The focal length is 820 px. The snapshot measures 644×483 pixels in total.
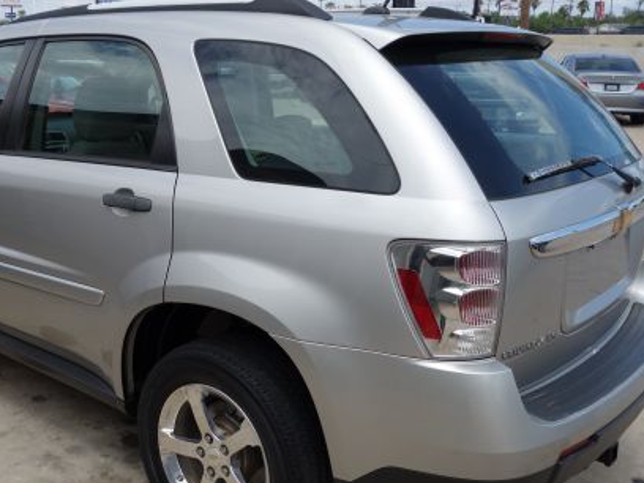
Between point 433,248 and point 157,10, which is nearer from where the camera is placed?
point 433,248

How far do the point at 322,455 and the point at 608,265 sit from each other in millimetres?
1064

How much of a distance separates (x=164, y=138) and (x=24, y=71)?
36.7 inches

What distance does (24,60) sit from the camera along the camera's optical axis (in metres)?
3.23

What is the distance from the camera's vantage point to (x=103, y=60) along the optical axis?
117 inches

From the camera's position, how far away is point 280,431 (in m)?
2.34

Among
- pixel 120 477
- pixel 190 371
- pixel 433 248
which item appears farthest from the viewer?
pixel 120 477

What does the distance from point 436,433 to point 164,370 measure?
92 centimetres

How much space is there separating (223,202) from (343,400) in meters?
0.68

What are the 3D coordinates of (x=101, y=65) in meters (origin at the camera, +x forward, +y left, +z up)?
(2.97, 0.82, 0.66)

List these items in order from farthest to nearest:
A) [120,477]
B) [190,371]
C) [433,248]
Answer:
[120,477]
[190,371]
[433,248]

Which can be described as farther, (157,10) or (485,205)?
(157,10)

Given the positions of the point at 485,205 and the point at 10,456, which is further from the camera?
the point at 10,456

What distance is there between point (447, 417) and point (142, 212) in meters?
1.16

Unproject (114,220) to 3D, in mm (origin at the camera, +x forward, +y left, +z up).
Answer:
(2714, 699, 71)

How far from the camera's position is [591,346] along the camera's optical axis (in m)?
2.64

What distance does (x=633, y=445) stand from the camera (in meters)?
3.58

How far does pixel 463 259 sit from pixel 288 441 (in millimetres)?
726

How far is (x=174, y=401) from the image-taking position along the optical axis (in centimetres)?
265

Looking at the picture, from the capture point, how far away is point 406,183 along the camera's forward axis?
86.0 inches

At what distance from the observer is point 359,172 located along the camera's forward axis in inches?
89.2

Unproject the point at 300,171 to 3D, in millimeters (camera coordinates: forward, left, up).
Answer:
(2380, 62, 205)

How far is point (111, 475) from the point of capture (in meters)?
3.14
